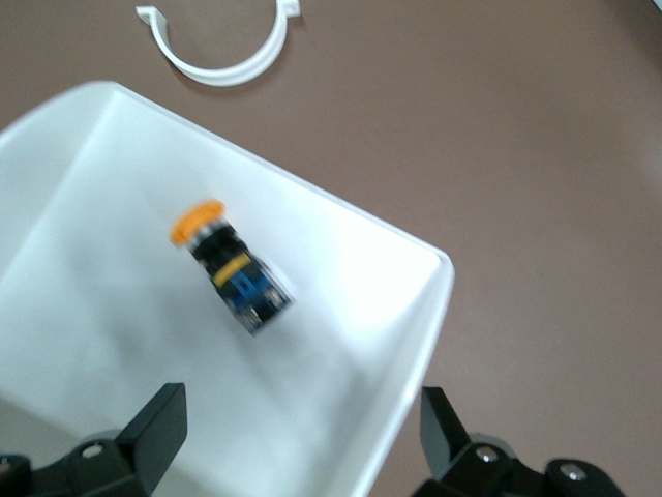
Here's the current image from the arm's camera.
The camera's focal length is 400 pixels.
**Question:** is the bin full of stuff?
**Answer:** no, just one small item

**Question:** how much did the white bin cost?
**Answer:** can't tell its price from the photo.

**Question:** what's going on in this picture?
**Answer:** a white bin sits on a brown surface with a small black, blue and orange part inside it, a white curved piece lies nearby, and two black gripper fingers show at the bottom.

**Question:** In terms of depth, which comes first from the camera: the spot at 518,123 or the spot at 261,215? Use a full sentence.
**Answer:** Comparing the spot at 518,123 and the spot at 261,215, the smaller distance from the camera belongs to the spot at 261,215.

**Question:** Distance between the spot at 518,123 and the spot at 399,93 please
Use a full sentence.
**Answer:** The distance separating the spot at 518,123 and the spot at 399,93 is roughly 5.8 inches.

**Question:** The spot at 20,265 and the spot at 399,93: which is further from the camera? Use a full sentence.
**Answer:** Seen from the camera, of the spot at 20,265 and the spot at 399,93 the further one is the spot at 399,93.

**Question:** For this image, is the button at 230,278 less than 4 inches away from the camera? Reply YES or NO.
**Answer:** NO

